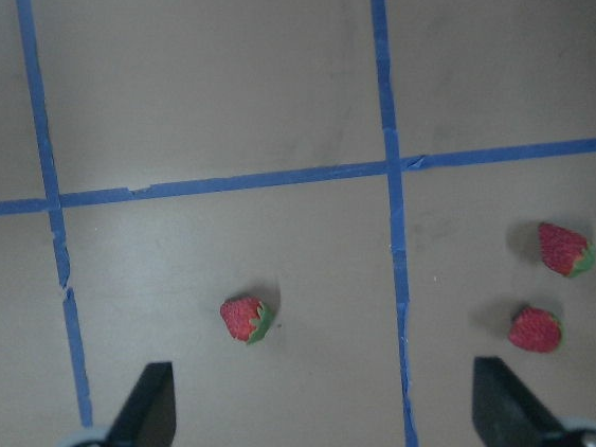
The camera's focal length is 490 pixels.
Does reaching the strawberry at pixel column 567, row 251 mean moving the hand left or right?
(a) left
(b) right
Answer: (b) right
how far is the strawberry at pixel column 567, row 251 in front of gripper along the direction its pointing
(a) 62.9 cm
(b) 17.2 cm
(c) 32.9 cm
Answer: (b) 17.2 cm
